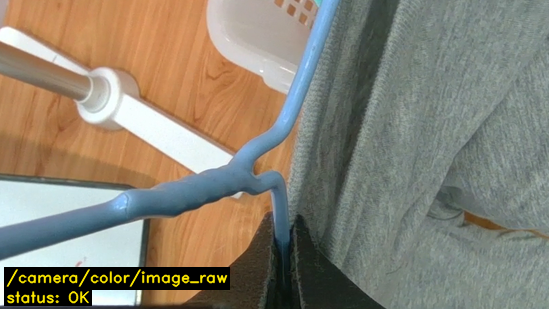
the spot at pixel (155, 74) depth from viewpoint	0.439 m
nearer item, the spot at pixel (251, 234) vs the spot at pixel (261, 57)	the spot at pixel (261, 57)
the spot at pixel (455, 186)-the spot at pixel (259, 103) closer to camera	the spot at pixel (455, 186)
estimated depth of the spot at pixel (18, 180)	0.377 m
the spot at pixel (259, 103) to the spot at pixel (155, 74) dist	0.125 m
